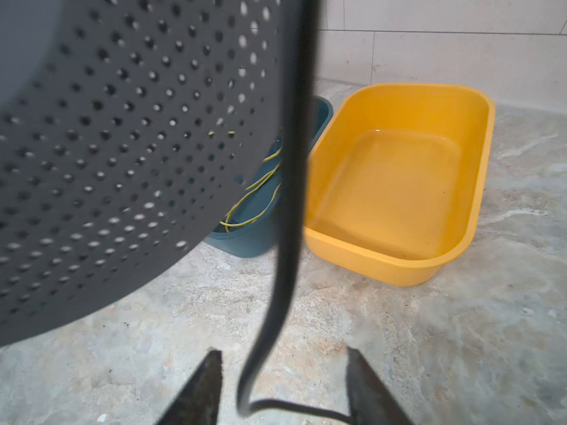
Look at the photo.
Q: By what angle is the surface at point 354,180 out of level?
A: approx. 0 degrees
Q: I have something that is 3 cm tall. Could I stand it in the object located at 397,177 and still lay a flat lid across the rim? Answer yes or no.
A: yes
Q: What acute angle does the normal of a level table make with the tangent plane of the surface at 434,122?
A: approx. 11 degrees
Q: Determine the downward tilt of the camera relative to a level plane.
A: approx. 48 degrees
